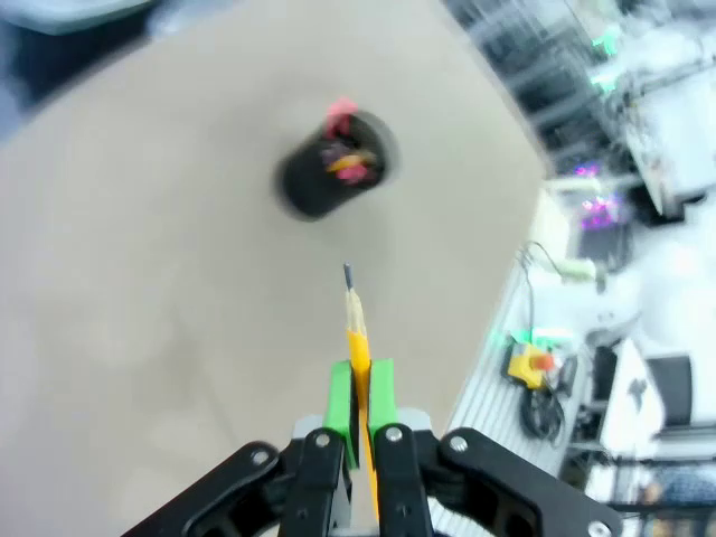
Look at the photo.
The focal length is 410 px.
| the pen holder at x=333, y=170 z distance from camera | 35 centimeters |
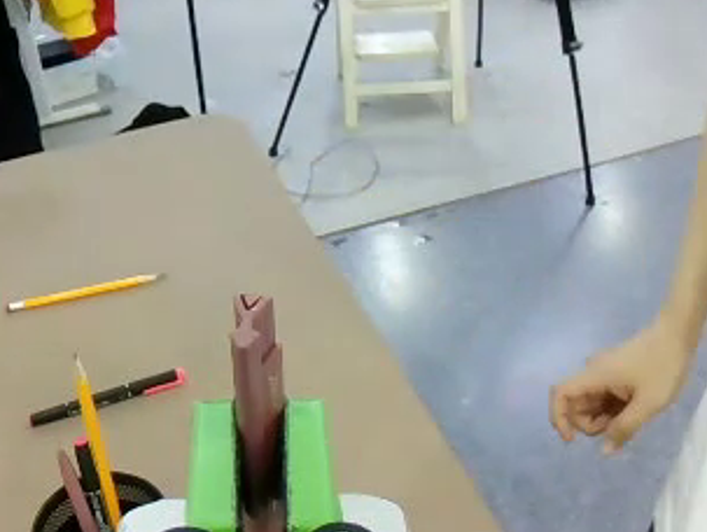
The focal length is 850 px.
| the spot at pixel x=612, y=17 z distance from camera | 376 centimeters |
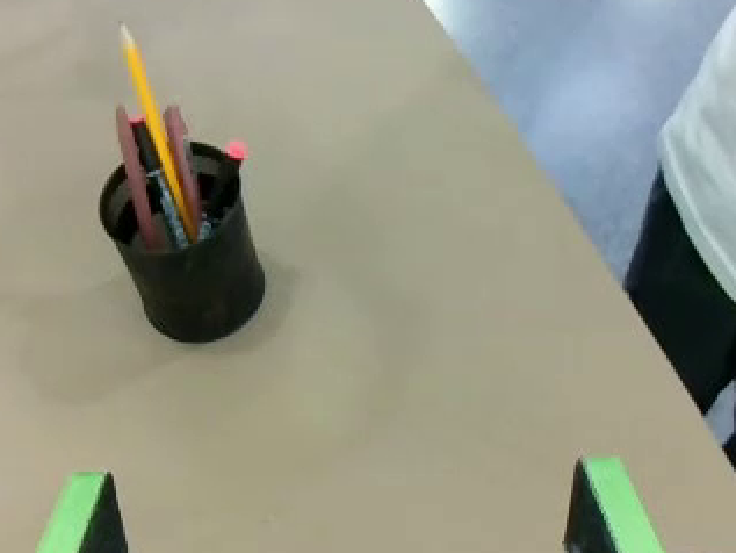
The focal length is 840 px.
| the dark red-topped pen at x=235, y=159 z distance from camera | 47 centimeters |
